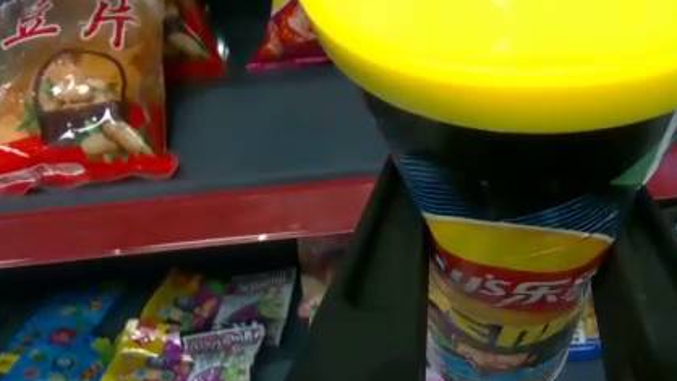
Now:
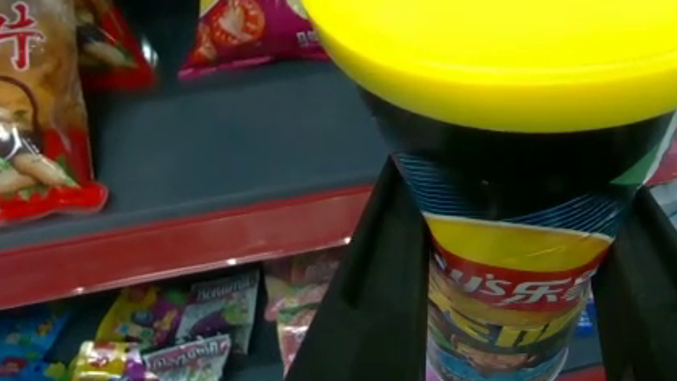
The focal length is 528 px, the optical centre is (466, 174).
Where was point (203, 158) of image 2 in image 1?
[263, 139]
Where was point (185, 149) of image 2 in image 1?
[248, 131]
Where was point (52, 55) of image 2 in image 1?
[143, 39]
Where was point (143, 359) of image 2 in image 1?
[182, 340]
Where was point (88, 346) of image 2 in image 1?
[133, 324]
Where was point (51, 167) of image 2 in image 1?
[132, 135]
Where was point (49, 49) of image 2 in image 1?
[141, 33]
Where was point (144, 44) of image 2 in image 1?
[219, 39]
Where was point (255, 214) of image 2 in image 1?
[307, 191]
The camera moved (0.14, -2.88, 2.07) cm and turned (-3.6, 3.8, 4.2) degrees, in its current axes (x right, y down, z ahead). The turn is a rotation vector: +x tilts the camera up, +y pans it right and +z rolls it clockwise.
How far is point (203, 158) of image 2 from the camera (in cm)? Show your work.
In image 1: (263, 139)
Lens distortion: small
Without the rotation = (263, 139) rotated by (3.6, -3.8, -4.2) degrees = (217, 121)
Shift in y = 121 - 158 = -37 px
Pixels from centre = 121 - 174 = -53 px
Depth = (focal length * move down - pixels from centre * move ahead) / shift = (528 * (-2.88) - (-53) * 2.07) / (-37) = (-1520.64 - (-109.71)) / (-37) = -1410.93 / (-37) = 38.1 cm
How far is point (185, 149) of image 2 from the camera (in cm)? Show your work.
In image 1: (248, 131)
Lens distortion: small
Without the rotation = (248, 131) rotated by (3.6, -3.8, -4.2) degrees = (200, 114)
Shift in y = 114 - 149 = -35 px
Pixels from centre = 114 - 174 = -60 px
Depth = (focal length * move down - pixels from centre * move ahead) / shift = (528 * (-2.88) - (-60) * 2.07) / (-35) = (-1520.64 - (-124.2)) / (-35) = -1396.44 / (-35) = 39.9 cm
